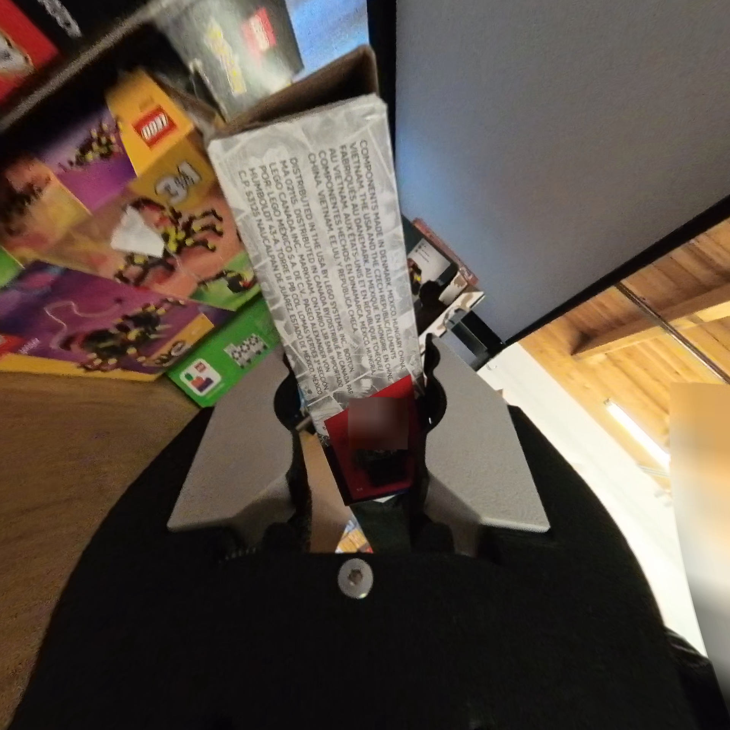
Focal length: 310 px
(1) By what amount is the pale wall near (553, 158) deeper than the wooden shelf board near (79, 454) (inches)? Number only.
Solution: 12.8
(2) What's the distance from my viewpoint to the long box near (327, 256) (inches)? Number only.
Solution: 3.4
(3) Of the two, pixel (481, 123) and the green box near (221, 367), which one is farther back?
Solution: pixel (481, 123)
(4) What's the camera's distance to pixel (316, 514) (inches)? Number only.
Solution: 13.7
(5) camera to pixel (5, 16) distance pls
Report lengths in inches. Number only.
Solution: 3.7
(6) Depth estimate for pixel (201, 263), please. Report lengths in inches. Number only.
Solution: 7.5
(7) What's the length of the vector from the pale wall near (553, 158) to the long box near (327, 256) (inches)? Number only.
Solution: 23.0
